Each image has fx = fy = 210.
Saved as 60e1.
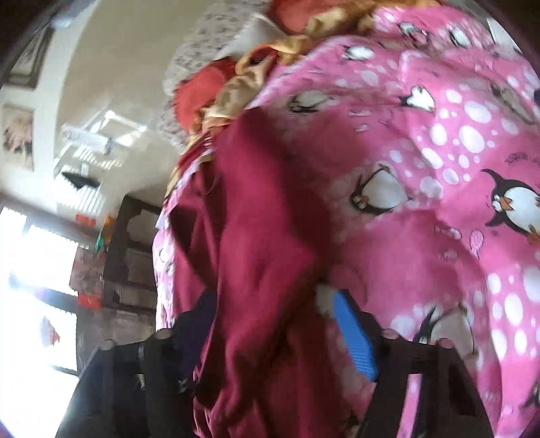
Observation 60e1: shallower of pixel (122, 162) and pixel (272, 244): pixel (272, 244)
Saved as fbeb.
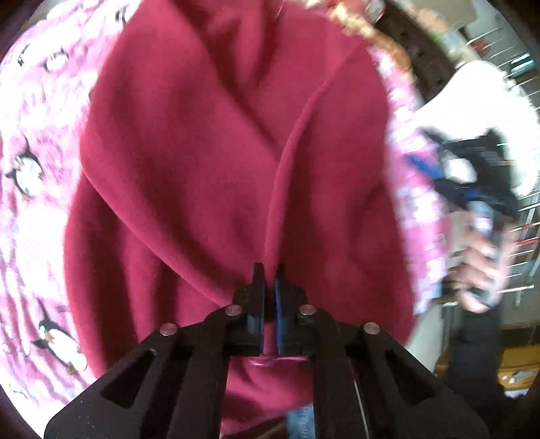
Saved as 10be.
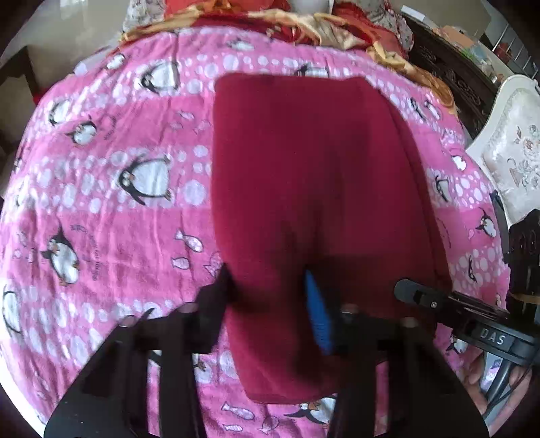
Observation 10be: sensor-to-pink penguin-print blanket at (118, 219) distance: 14 cm
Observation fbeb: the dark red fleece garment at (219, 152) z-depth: 14 cm
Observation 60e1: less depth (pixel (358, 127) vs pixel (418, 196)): pixel (418, 196)
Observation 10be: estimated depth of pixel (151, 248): 14 cm
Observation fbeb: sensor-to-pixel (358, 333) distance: 7 cm
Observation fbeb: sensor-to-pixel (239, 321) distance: 7 cm
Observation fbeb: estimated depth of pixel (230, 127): 14 cm
